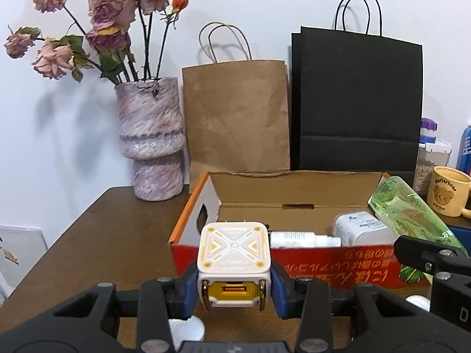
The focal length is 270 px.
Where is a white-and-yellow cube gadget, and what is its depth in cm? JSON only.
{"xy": [234, 260], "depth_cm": 13.9}
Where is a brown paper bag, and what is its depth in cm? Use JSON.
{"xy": [236, 102], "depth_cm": 50.3}
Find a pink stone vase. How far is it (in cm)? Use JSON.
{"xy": [153, 138], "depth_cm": 47.9}
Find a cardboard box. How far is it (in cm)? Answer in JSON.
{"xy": [302, 201], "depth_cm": 49.2}
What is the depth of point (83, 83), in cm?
55.1
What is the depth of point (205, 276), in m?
0.13
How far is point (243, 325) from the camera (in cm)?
26.3
